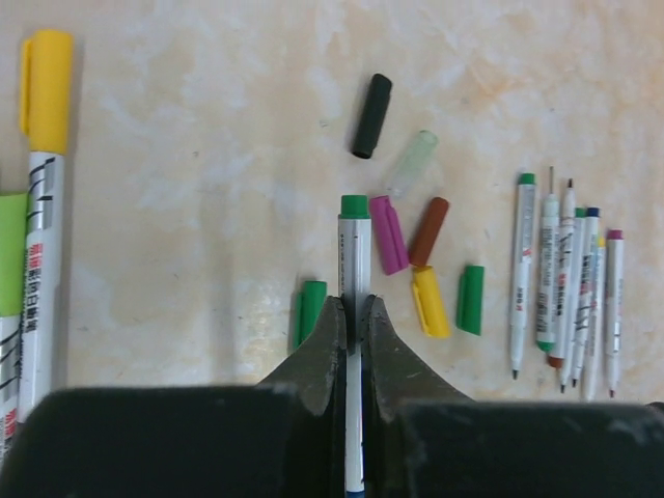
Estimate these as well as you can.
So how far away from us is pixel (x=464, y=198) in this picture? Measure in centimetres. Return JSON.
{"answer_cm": 27}

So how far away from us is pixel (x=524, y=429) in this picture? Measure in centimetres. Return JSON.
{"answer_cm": 3}

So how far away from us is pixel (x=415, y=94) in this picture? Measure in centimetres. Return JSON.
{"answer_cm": 25}

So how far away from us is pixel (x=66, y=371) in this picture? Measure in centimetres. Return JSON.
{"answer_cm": 17}

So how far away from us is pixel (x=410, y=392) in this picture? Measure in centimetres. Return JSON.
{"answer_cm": 7}

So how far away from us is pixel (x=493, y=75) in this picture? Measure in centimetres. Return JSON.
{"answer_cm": 28}

